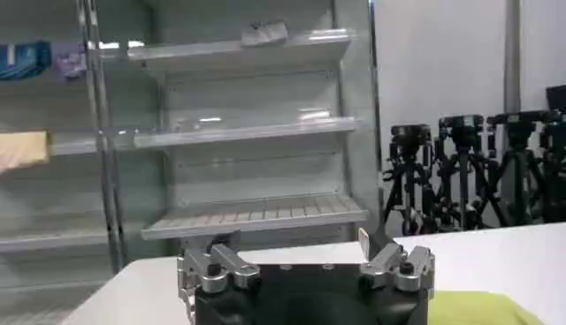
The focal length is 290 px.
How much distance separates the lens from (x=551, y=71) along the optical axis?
175.6 cm

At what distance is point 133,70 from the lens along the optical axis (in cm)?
120.9

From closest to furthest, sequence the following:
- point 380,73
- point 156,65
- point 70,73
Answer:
point 70,73, point 156,65, point 380,73

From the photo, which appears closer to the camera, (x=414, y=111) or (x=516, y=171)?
(x=516, y=171)

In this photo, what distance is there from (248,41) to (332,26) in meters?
0.599

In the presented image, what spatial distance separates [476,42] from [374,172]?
1.291 meters

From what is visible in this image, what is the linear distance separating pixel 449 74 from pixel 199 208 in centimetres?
162.4

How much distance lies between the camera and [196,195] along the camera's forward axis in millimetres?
1503

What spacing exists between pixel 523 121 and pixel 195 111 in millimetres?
1552

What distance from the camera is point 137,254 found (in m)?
1.120

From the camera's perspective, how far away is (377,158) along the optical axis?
1.045m

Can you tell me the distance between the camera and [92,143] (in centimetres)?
101.9

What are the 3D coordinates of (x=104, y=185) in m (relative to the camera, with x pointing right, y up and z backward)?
(-0.626, -0.066, -1.014)

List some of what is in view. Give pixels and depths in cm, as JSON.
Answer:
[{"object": "shirt", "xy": [482, 309], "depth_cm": 39.7}]

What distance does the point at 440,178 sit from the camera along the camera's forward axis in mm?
1303

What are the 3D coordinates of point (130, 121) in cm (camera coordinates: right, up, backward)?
(-61.3, 17.9, -116.1)

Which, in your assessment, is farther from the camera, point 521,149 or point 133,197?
point 521,149

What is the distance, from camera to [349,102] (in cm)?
130.9
